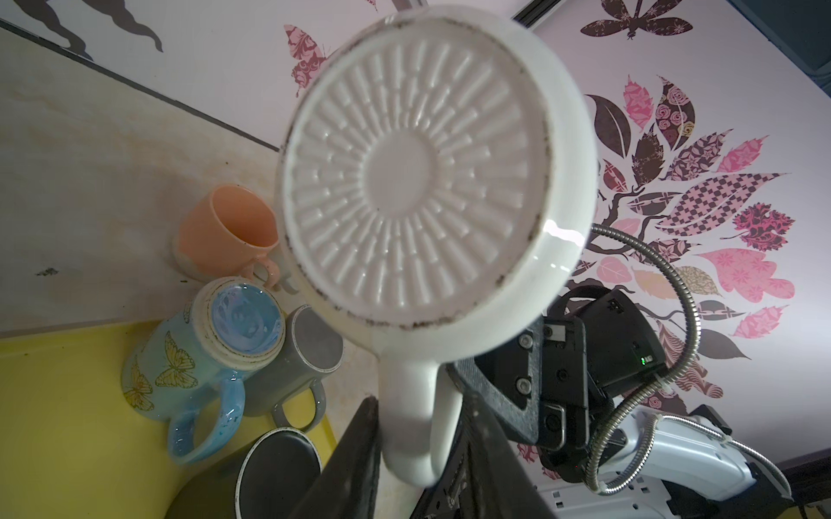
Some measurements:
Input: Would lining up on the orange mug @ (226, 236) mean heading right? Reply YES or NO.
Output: NO
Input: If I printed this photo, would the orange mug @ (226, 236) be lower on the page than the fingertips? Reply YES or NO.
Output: NO.
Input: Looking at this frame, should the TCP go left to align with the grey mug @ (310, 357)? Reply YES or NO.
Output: YES
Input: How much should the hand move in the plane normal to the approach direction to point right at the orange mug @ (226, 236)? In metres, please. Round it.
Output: Shift 0.21 metres left and 0.05 metres down.
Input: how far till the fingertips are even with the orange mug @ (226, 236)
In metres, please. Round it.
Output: I'd say 0.23 metres.
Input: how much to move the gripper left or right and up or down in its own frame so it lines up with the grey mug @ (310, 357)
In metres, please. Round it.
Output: Shift 0.11 metres left and 0.14 metres down.
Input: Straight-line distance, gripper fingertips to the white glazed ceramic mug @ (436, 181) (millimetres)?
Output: 70 millimetres away.
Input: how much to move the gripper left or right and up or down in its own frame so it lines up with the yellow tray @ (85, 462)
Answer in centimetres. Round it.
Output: It's 25 centimetres left and 14 centimetres down.
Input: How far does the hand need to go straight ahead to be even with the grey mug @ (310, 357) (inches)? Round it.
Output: 6 inches or so.
